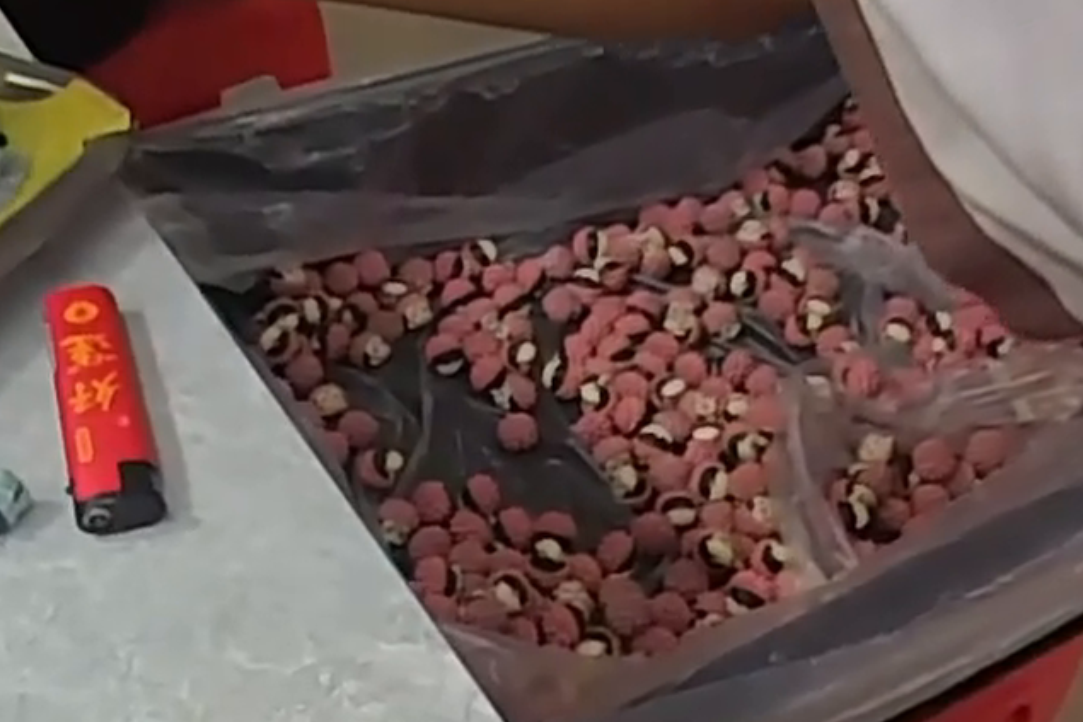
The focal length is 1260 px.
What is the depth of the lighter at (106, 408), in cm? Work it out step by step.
Edge pixels: (83, 284), (122, 533)
True size ≈ 6.0 cm
Apparent size = √((122 − 83)² + (533 − 284)²) = 252 px
Depth = focal length × true size ÷ apparent size = 1260 × 6.0 ÷ 252 = 30.0 cm
